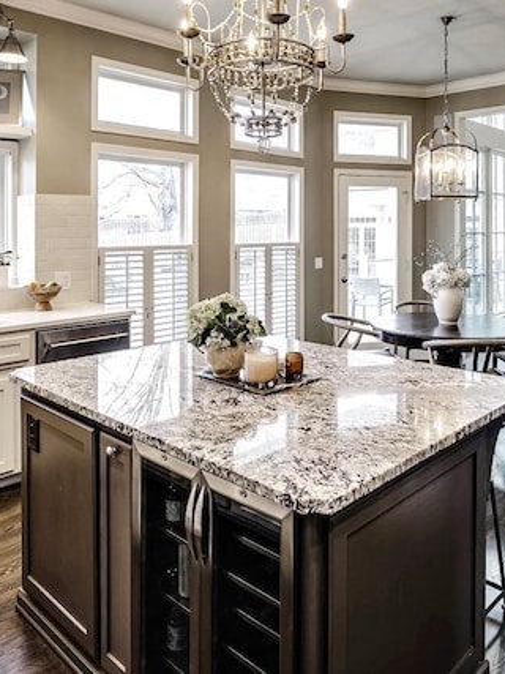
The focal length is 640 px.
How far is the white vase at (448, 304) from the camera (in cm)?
446.5
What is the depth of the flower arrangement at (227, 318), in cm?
230.5
